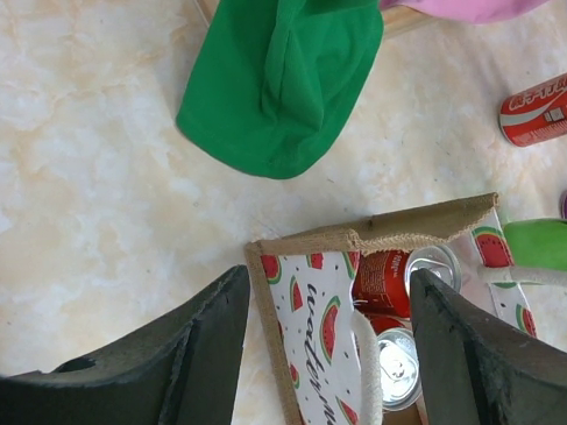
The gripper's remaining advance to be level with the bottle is 18 centimetres.
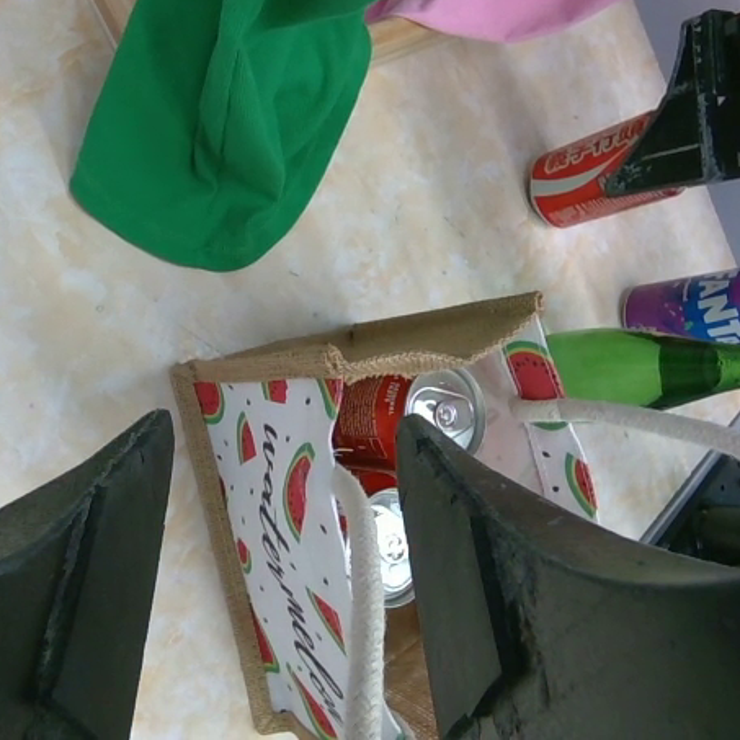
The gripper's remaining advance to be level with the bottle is 18 centimetres.
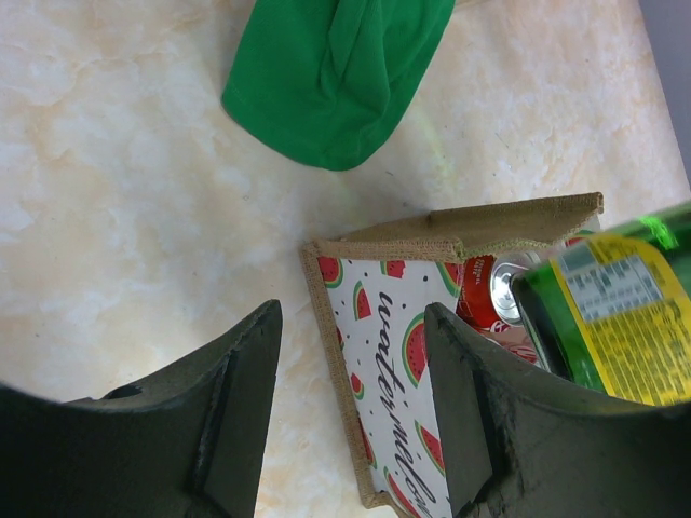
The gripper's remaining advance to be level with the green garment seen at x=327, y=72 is 21 centimetres.
